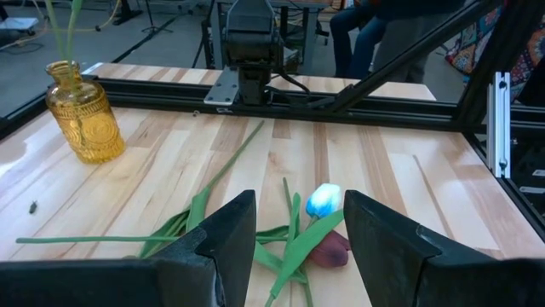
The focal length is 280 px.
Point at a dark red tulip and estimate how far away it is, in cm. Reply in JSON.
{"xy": [328, 255], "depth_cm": 25.5}
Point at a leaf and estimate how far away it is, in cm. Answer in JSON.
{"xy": [264, 257], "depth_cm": 26.1}
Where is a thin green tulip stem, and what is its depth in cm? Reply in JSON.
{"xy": [71, 239], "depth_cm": 28.7}
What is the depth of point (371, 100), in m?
0.498
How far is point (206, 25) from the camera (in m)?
2.334
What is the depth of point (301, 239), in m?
0.253
